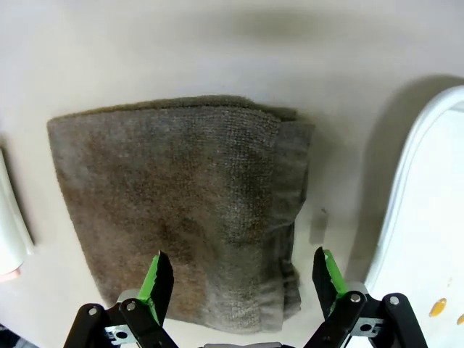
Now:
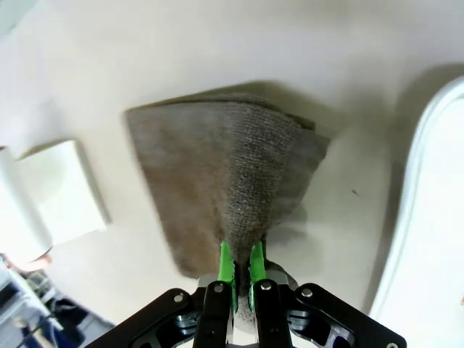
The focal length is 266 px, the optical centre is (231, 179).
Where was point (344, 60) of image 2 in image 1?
[327, 59]
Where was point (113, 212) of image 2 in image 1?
[38, 234]
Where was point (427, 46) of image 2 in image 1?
[416, 53]
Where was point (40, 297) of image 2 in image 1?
out of view
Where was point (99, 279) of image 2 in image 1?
[29, 306]
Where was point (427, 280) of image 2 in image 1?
hidden
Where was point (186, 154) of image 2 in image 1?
[125, 166]
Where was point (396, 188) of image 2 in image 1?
[373, 205]
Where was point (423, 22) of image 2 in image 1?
[414, 27]
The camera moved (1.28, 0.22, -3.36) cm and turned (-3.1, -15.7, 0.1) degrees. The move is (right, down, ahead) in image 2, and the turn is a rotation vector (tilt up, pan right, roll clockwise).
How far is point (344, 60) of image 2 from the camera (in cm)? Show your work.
Same point in image 1: (327, 59)
Lens distortion: too large to triangulate
Depth by eye ≈ 12.7 cm
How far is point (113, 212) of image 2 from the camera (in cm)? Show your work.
Same point in image 1: (38, 234)
Lens distortion: too large to triangulate
Depth by eye ≈ 27.6 cm
